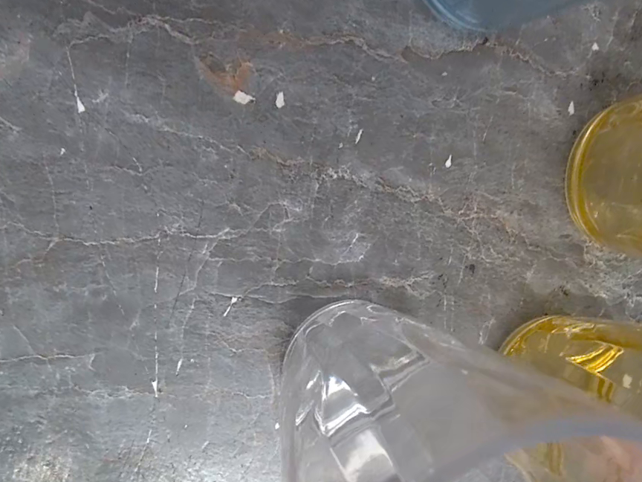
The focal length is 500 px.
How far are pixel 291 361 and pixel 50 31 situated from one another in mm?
144

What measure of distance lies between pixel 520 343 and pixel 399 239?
0.228ft

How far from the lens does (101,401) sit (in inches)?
7.65

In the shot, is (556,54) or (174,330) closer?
(174,330)

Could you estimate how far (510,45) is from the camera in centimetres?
21.3

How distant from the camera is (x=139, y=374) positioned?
7.72 inches

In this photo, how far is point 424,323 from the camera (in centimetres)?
21.7

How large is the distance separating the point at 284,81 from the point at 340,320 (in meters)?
0.091

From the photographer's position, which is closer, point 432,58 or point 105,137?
point 105,137

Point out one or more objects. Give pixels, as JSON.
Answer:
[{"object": "upright clear tumbler", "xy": [368, 413]}]

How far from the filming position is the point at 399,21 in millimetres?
204

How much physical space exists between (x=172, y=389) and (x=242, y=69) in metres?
0.121

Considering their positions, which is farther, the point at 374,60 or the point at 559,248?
the point at 559,248

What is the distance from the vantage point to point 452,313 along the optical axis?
0.219 m

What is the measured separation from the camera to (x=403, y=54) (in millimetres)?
205

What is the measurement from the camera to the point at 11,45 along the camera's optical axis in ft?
0.588

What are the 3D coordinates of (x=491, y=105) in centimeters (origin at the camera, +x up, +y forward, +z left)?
(5.1, 21.4, -7.0)

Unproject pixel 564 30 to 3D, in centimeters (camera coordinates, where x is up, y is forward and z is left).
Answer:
(7.9, 21.7, -10.0)
